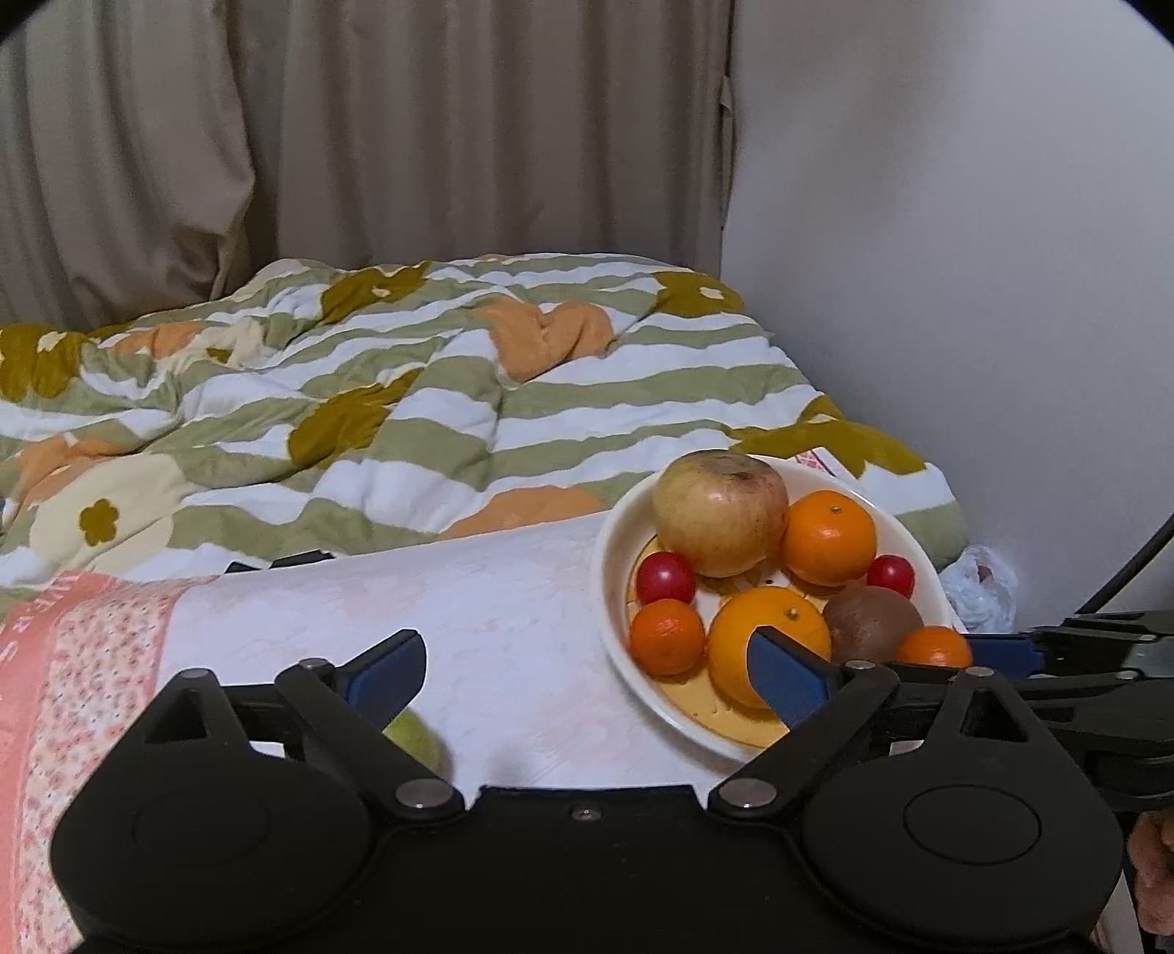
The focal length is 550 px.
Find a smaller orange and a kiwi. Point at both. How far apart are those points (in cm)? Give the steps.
Smaller orange: pixel (666, 634), depth ≈ 24.1 cm
Kiwi: pixel (870, 621), depth ≈ 23.9 cm
Gap in the image plane ≈ 10.2 cm
Depth gap = 24.1 - 23.9 = 0.2 cm
Distance = sqrt(gap in the image plane^2 + depth gap^2) = sqrt(10.2^2 + 0.2^2) = 10.2 cm
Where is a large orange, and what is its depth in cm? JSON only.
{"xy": [829, 538], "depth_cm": 27.7}
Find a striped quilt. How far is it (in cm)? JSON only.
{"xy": [315, 409], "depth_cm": 69.4}
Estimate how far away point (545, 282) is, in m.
1.031
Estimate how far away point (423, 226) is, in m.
1.165
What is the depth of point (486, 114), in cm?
97.5
